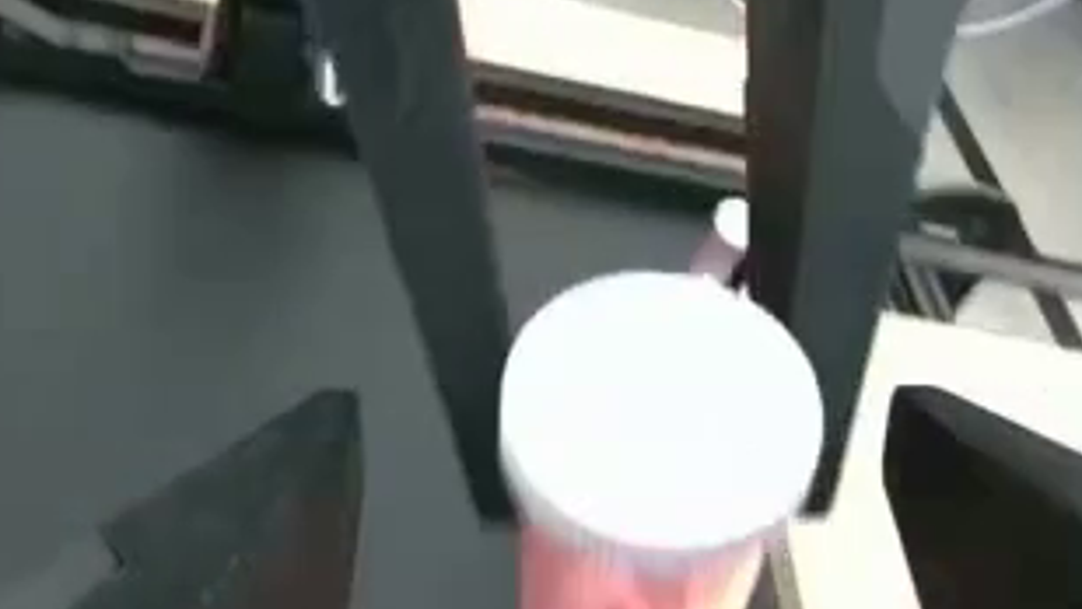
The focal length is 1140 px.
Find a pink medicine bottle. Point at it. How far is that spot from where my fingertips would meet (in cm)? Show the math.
Where the fingertips would meet: pixel (622, 431), depth ≈ 10.9 cm
Pink medicine bottle: pixel (660, 390), depth ≈ 9.8 cm
Forward = object depth - fingertip depth = 9.8 - 10.9 = -1.1 cm
Right of the fingertips ≈ 0.2 cm
Down from the fingertips ≈ -0.5 cm
Straight-line distance = √(forward² + right² + down²) = √((-1.1)² + 0.2² + (-0.5)²) = 1.2 cm
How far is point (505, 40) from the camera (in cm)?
69.6
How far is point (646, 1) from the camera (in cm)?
255.9
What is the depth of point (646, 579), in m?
0.096
